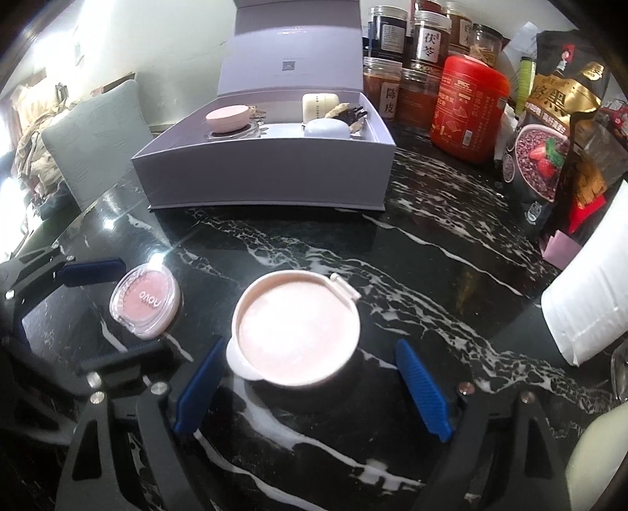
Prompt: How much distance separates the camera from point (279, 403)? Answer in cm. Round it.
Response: Approx. 10 centimetres

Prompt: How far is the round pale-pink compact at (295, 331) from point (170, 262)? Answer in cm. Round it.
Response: Approx. 11 centimetres

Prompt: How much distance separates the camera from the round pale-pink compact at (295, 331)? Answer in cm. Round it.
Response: Approx. 11 centimetres

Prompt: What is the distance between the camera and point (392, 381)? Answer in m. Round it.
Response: Approx. 0.11 metres

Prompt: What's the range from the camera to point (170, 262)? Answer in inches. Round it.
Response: Approx. 6 inches

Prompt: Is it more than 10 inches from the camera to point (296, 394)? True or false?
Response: False

